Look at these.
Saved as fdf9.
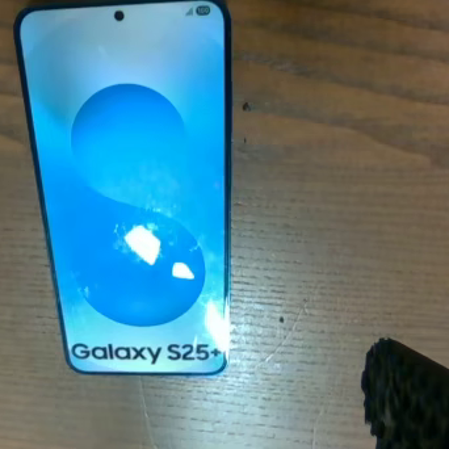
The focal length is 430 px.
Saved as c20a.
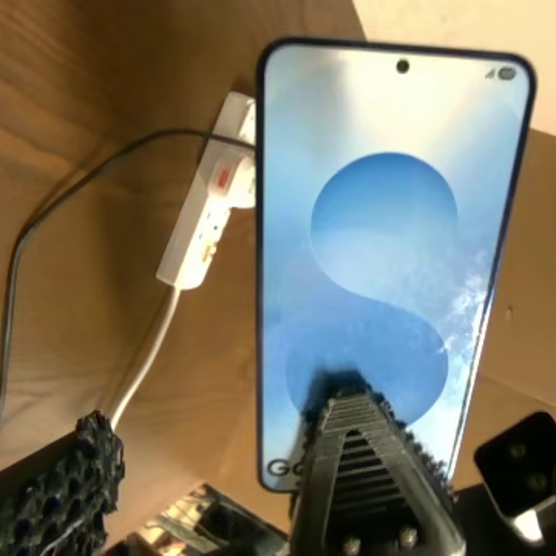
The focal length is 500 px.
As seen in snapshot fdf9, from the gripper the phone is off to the left.
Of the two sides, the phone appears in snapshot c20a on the right.
